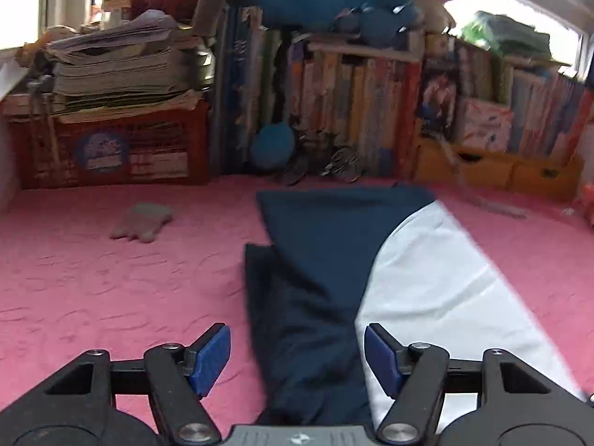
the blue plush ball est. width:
7.1 centimeters
